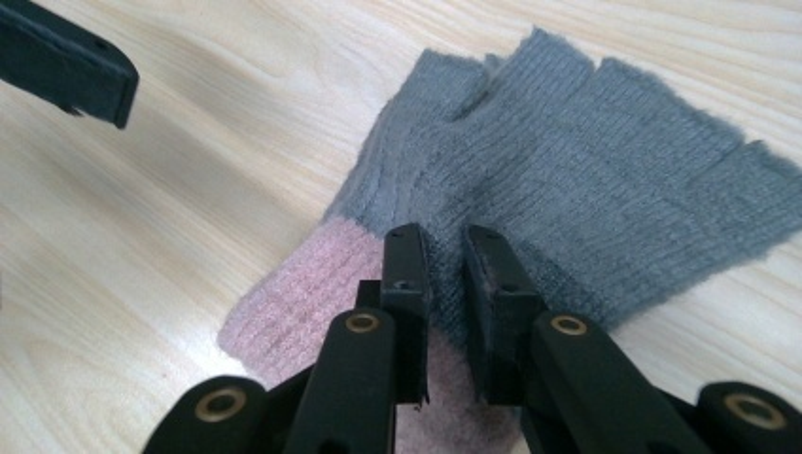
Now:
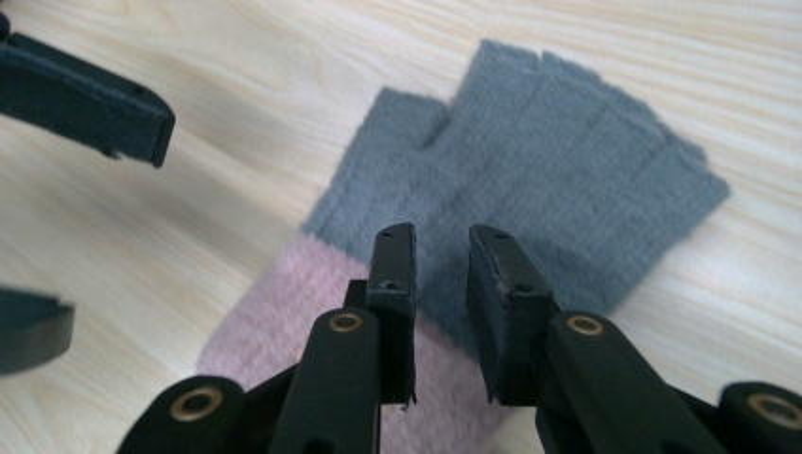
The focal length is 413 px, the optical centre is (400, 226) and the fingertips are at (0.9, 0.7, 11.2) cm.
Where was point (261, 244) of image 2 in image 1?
[256, 223]
